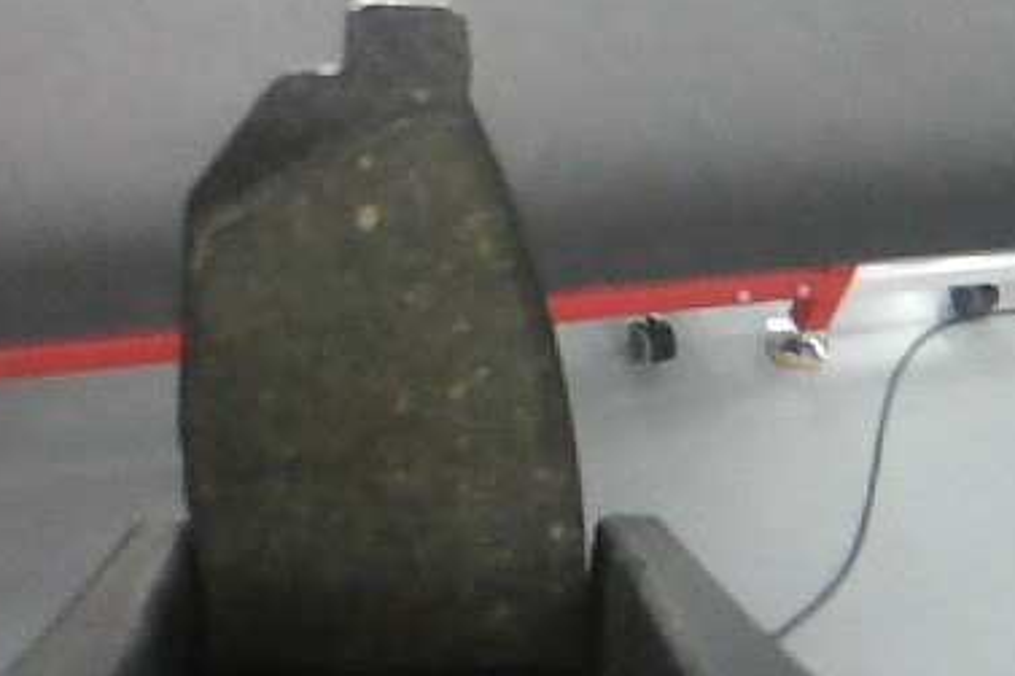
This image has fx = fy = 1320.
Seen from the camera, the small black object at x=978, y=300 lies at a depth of 1901 millimetres.
